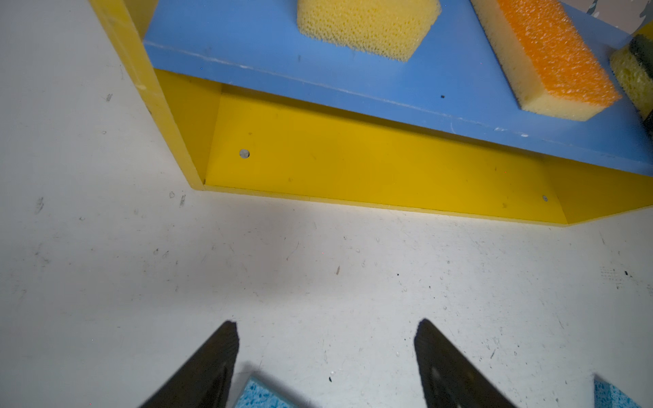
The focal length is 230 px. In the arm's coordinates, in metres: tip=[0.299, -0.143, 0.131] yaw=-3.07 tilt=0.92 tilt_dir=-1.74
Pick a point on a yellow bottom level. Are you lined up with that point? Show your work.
Yellow bottom level: at (353, 165)
Spot straight below the gripper: (283, 317)
Gap right in the image: about 0.069 m
Gap up in the image: about 0.147 m
Image right, in the arm's axes = (cos(yaw), sin(yaw)) = (cos(-3.07), sin(-3.07)) = (-0.997, -0.072)
Image up, in the arm's axes = (-sin(yaw), cos(yaw)) = (0.072, -0.997)
Move = gap right * image right + gap up * image up = 0.069 * (-0.997, -0.072) + 0.147 * (0.072, -0.997) = (-0.058, -0.152) m
Goal = tip + move = (0.299, -0.143) + (-0.058, -0.152) = (0.241, -0.295) m
Distance to move = sqrt((-0.058)^2 + (-0.152)^2) = 0.163 m
Lined up (within 0.02 m)? 0.163 >= 0.02, so no
